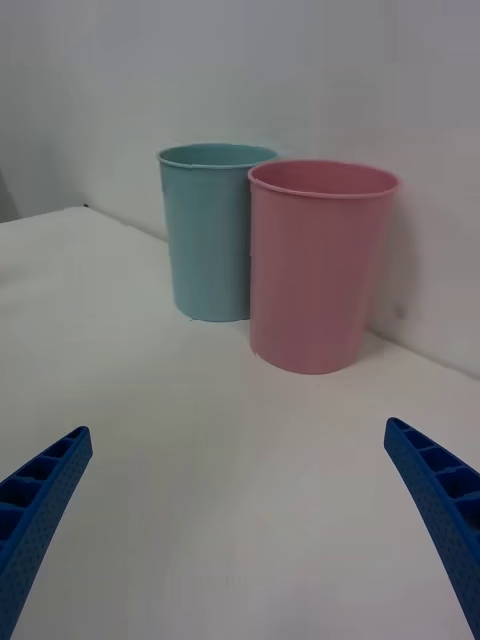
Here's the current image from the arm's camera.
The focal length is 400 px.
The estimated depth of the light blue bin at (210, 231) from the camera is 503 mm.
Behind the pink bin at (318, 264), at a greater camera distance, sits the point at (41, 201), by 861 mm.
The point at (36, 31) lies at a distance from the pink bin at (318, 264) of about 957 mm.
